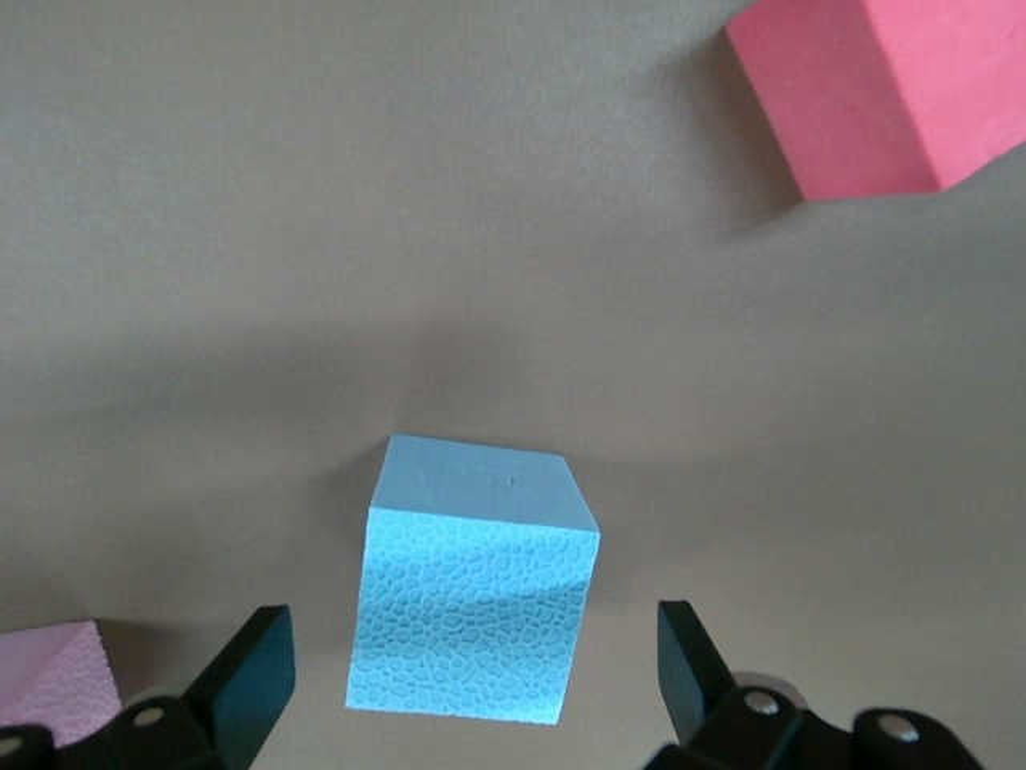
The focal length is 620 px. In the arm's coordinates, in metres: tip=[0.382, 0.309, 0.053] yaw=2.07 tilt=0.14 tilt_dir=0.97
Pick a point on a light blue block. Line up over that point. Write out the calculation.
Light blue block: at (473, 600)
Where the gripper would land: (476, 613)
Error right in the image ≈ 0.000 m
Error up in the image ≈ 0.006 m
Image right, in the arm's axes = (cos(yaw), sin(yaw)) = (cos(2.07), sin(2.07)) = (-0.479, 0.878)
Image up, in the arm's axes = (-sin(yaw), cos(yaw)) = (-0.878, -0.479)
Move = error right × image right + error up × image up = 0.000 × (-0.479, 0.878) + 0.006 × (-0.878, -0.479) = (-0.005, -0.003) m
Target = tip + move = (0.382, 0.309) + (-0.005, -0.003) = (0.377, 0.306) m
Length of the move = √((-0.005)² + (-0.003)²) = 0.006 m
Lined up before moving (within 0.02 m)? 0.006 < 0.02, so yes
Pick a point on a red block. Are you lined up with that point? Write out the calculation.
Red block: at (882, 90)
Where the gripper would land: (476, 613)
Error right in the image ≈ 0.099 m
Error up in the image ≈ 0.129 m
Image right, in the arm's axes = (cos(yaw), sin(yaw)) = (cos(2.07), sin(2.07)) = (-0.479, 0.878)
Image up, in the arm's axes = (-sin(yaw), cos(yaw)) = (-0.878, -0.479)
Move = error right × image right + error up × image up = 0.099 × (-0.479, 0.878) + 0.129 × (-0.878, -0.479) = (-0.161, 0.025) m
Target = tip + move = (0.382, 0.309) + (-0.161, 0.025) = (0.221, 0.334) m
Length of the move = √((-0.161)² + 0.025²) = 0.163 m
Lined up (within 0.02 m)? 0.163 ≥ 0.02, so no
